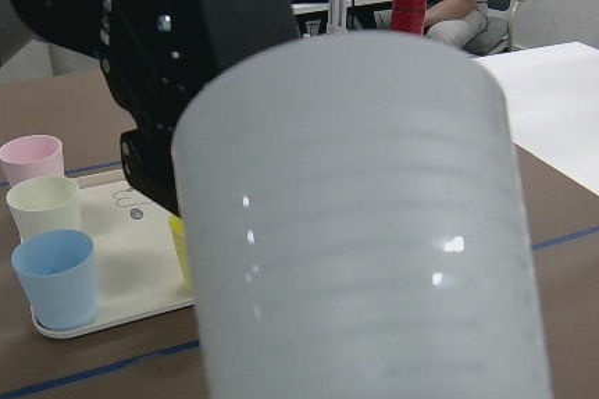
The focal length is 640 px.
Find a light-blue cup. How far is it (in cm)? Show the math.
Position in the image: (53, 263)
Opposite edges: (50, 231), (58, 330)
Span in pixels = sqrt((58 - 50)**2 + (330 - 231)**2) = 99 px
Actual span ~ 9.8 cm
Depth = focal length * actual span / span in pixels = 640 * 9.8 / 99 = 63.4 cm
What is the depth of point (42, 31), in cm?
26.5
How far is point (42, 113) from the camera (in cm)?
109.8
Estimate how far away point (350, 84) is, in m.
0.142
